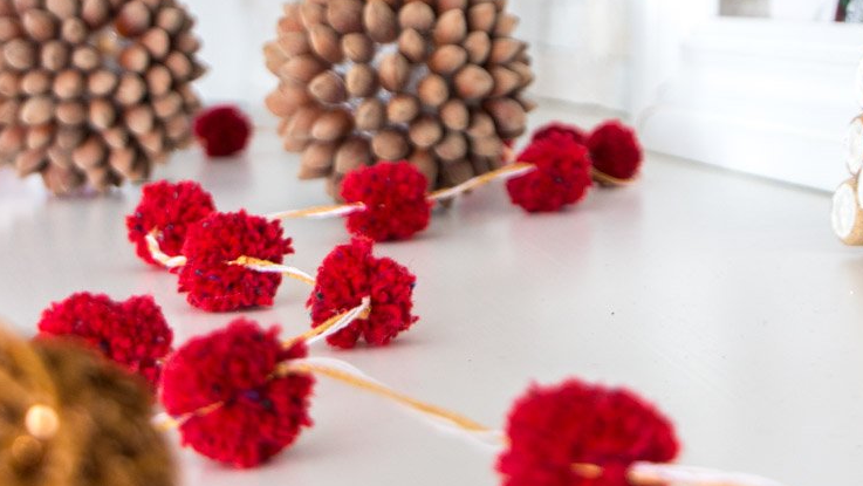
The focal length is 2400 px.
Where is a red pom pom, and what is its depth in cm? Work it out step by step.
Position in the image: (582, 442)
Edge pixels: (498, 469), (679, 447)
Size in the image = √((679 - 498)² + (469 - 447)²) = 182 px
Actual size ≈ 4.3 cm
Depth = focal length · actual size / size in the image = 2400 · 4.3 / 182 = 56.7 cm
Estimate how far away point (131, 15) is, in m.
1.012
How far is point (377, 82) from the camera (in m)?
0.933
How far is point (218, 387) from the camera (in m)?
0.602
